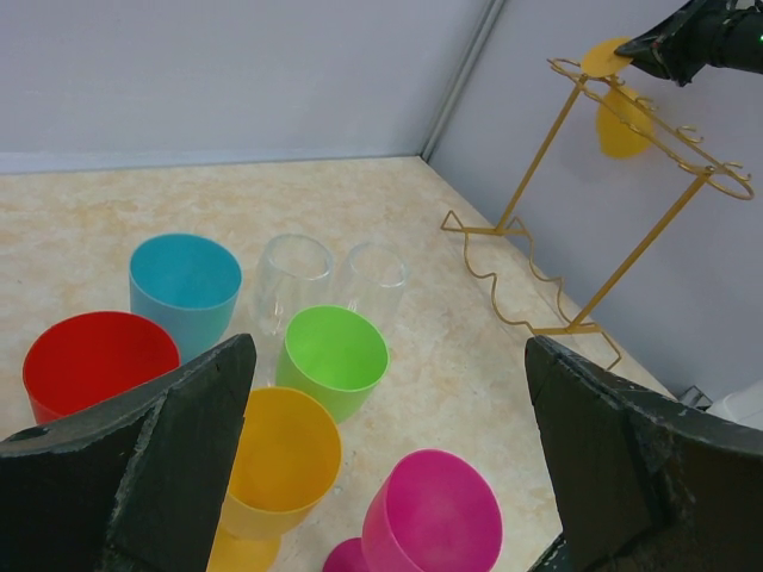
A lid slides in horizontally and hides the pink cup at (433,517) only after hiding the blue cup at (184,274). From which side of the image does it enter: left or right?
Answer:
Left
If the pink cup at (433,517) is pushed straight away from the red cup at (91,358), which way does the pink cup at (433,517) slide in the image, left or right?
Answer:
Right
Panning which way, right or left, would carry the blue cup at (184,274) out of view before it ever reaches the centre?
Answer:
Right
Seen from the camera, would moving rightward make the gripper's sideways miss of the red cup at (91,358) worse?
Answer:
Yes
